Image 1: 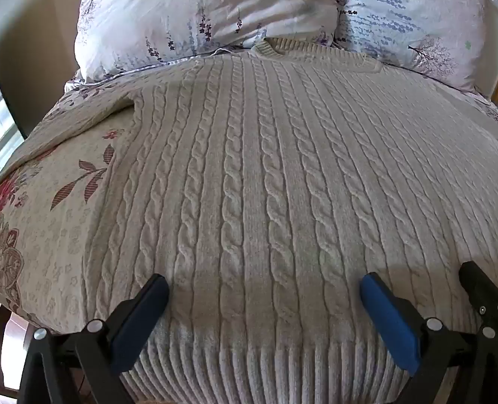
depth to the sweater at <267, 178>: 15.3 cm.
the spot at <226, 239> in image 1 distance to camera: 12.7 cm.
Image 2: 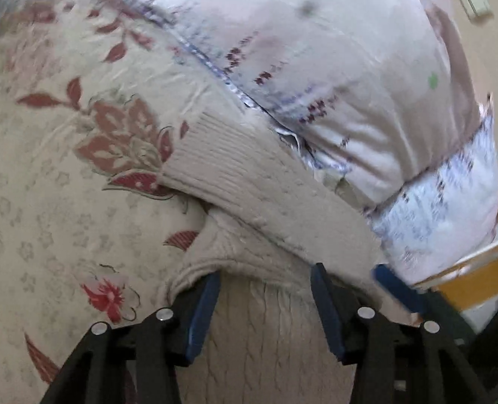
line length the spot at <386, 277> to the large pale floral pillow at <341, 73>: 20.1 cm.
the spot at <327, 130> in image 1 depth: 18.8 cm.
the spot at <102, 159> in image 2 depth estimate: 10.7 cm.
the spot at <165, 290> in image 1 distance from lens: 10.6 cm.
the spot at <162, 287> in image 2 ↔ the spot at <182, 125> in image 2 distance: 12.0 cm.
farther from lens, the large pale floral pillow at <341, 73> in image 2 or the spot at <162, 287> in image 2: The large pale floral pillow at <341, 73> in image 2.
